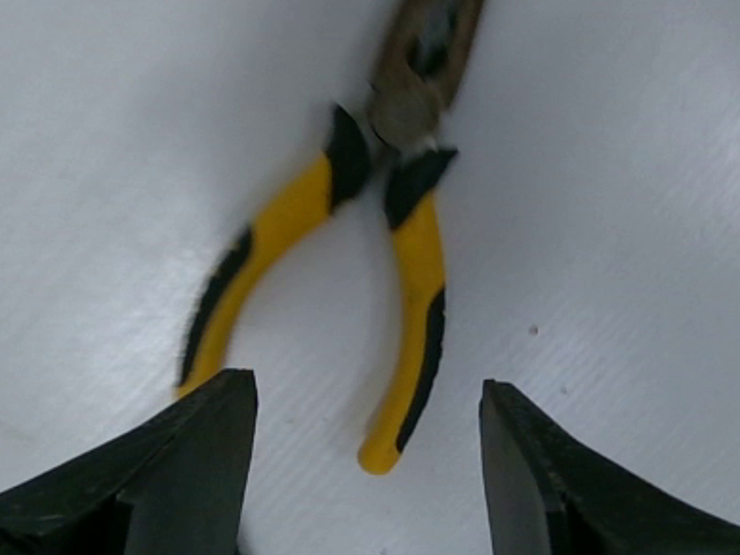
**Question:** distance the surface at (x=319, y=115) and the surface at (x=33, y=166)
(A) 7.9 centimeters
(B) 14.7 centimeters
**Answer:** (A) 7.9 centimeters

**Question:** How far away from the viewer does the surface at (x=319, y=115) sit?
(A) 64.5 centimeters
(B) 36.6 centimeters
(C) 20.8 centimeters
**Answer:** (C) 20.8 centimeters

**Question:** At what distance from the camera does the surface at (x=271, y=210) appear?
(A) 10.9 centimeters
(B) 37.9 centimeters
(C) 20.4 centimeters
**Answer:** (C) 20.4 centimeters

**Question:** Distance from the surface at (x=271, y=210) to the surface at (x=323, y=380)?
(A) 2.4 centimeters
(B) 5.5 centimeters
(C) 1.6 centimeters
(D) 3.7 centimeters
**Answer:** (B) 5.5 centimeters

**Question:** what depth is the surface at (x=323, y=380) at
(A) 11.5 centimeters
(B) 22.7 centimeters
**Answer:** (B) 22.7 centimeters

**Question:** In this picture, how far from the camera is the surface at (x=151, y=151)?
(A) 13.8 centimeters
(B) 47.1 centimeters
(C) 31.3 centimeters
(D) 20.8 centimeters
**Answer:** (D) 20.8 centimeters

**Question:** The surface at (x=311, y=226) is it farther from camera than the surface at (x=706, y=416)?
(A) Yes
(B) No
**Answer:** (B) No

